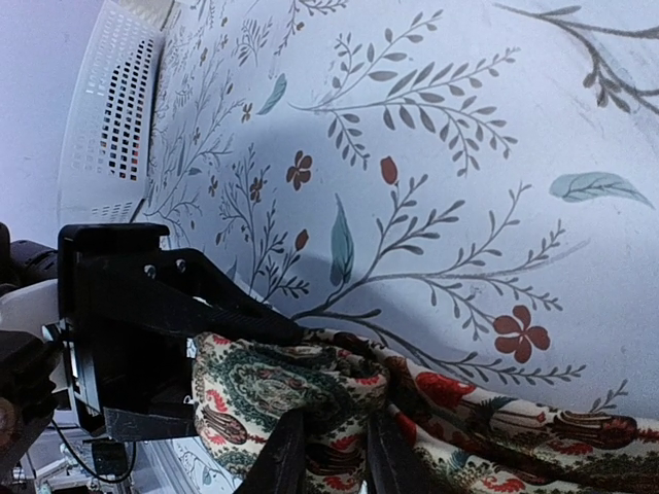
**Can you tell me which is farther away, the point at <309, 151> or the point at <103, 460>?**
point at <103, 460>

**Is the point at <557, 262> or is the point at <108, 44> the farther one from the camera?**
point at <108, 44>

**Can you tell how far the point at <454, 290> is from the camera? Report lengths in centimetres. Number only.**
9.0

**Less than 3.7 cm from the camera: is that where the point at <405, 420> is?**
no

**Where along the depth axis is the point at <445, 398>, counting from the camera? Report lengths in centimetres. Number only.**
8.0

